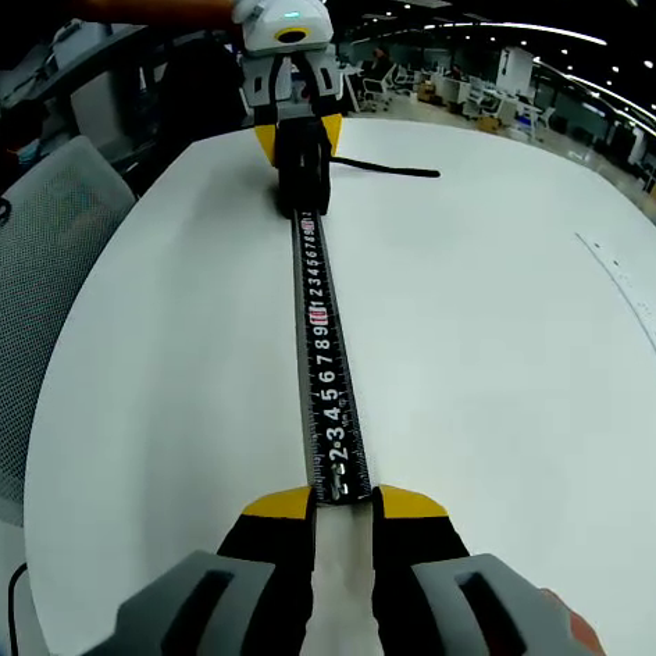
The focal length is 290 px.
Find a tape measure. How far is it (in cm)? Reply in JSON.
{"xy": [339, 476], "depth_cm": 11.9}
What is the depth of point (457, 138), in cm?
44.9
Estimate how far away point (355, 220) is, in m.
0.24
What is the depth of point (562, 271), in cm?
22.2
